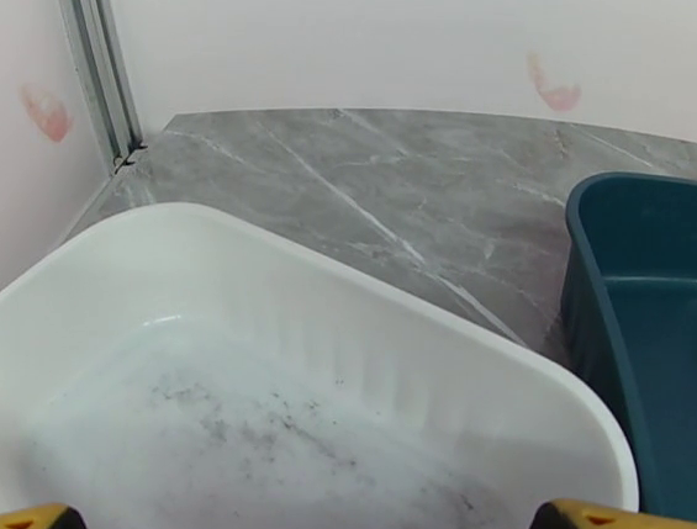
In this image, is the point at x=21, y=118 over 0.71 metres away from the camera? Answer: Nope.
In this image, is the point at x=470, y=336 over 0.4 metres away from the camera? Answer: Nope.
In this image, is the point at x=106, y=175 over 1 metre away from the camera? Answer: Nope.
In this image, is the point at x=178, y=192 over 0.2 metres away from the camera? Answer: Yep.
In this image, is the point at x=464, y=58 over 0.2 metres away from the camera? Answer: Yep.
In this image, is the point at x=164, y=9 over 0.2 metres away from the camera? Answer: Yep.
